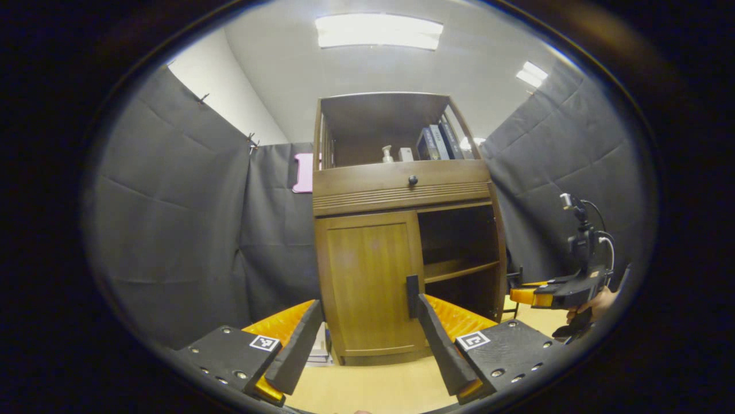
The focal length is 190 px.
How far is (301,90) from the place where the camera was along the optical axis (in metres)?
1.088

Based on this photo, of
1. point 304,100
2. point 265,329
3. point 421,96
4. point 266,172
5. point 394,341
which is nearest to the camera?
point 265,329

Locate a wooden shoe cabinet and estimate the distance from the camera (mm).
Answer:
[402,230], 229 mm

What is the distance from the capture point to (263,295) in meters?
0.369

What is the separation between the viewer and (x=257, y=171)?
501mm

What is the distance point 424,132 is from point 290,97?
1.337m

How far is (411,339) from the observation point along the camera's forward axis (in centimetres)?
19.4

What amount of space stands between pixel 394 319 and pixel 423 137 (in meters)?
0.413

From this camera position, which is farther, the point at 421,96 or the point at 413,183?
the point at 421,96

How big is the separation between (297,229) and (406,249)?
32.6 centimetres

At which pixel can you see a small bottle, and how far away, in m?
(386, 153), 0.395 m

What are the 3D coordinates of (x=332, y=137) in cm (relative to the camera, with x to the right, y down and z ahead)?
(-8.8, -21.2, 43.6)

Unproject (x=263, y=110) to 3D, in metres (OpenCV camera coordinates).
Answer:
(-0.830, -0.903, 1.106)

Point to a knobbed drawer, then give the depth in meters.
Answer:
(402, 181), 0.246 meters

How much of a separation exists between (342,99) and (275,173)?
0.327 m

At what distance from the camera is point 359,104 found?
35.1 centimetres

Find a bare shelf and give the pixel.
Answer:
[459,267]

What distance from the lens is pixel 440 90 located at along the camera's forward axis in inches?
44.89

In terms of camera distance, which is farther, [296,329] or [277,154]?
[277,154]

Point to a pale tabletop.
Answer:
(373, 385)

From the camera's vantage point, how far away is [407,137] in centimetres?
46.3

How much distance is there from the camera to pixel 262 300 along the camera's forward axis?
1.188 feet
